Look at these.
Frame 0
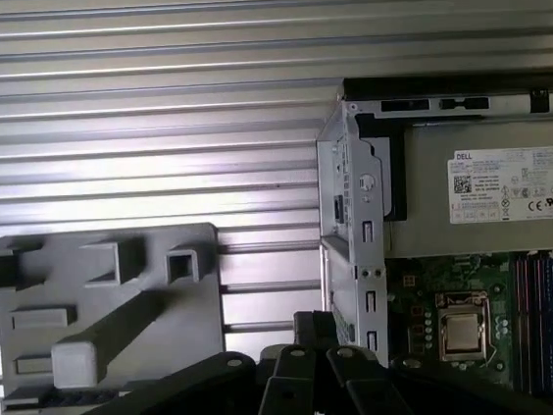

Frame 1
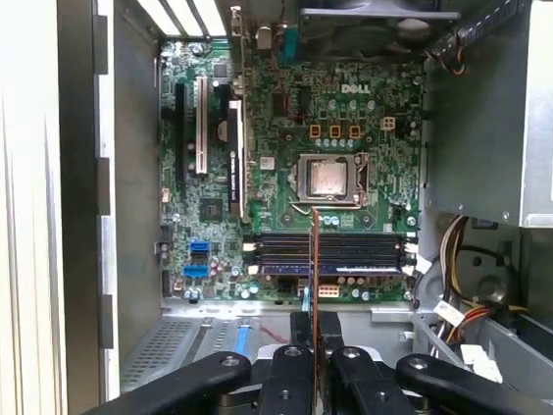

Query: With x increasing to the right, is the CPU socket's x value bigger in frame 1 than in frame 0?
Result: No
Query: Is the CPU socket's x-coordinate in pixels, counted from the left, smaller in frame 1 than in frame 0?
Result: Yes
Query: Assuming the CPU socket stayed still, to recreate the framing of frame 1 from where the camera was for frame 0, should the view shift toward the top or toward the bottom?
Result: Toward the bottom
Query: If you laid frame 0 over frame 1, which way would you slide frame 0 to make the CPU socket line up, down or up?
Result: Up
